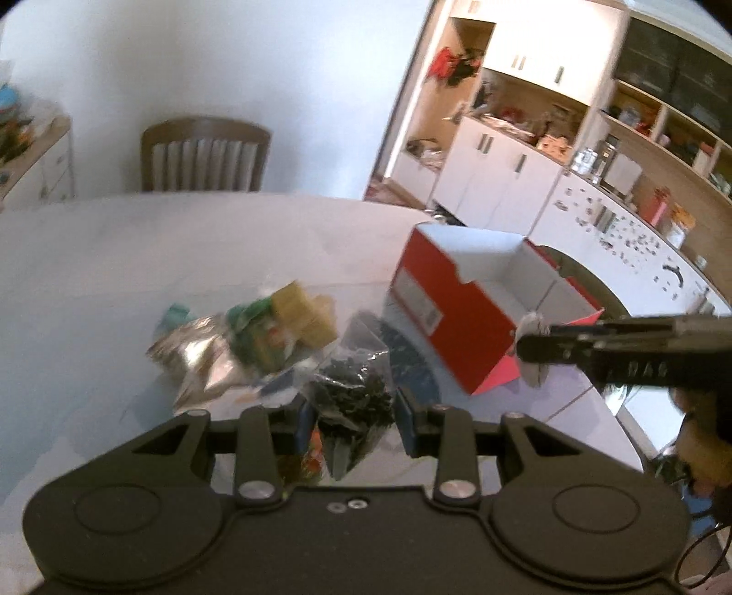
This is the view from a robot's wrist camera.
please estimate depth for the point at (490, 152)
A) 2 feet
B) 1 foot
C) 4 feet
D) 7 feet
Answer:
D) 7 feet
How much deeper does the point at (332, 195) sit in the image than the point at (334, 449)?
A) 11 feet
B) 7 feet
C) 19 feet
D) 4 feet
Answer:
D) 4 feet
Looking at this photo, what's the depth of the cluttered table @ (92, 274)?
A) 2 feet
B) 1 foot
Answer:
B) 1 foot
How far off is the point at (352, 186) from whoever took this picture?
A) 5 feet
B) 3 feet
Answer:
A) 5 feet
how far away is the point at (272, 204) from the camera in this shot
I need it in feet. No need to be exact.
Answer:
2 feet
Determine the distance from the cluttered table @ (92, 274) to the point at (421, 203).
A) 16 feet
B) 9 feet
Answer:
B) 9 feet
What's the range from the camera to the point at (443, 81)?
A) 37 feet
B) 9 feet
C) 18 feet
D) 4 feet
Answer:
B) 9 feet
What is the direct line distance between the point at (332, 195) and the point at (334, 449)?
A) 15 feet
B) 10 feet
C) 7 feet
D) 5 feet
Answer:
D) 5 feet
